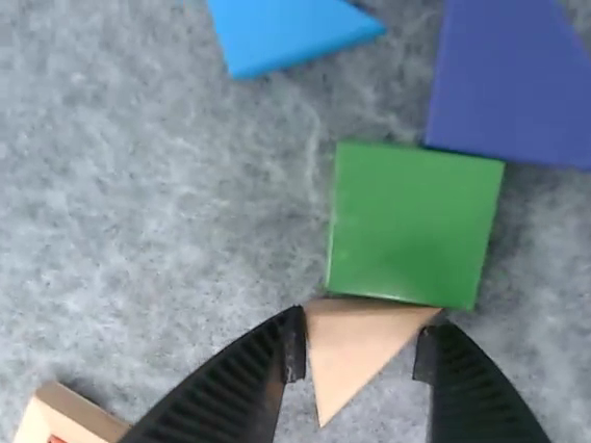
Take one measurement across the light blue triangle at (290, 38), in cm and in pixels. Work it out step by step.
Actual size ≈ 3.1 cm
Edge pixels: (219, 38), (369, 38)
Size in pixels = 369 - 219 = 150 px
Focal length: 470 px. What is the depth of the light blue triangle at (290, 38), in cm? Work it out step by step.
Depth = focal length * actual size / size in pixels = 470 * 3.1 / 150 = 9.7 cm
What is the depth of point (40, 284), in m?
0.145
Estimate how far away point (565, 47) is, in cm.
8.9
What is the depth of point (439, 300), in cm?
10.8
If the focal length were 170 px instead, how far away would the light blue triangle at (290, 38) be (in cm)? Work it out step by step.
Depth = focal length * actual size / size in pixels = 170 * 3.1 / 150 = 3.5 cm
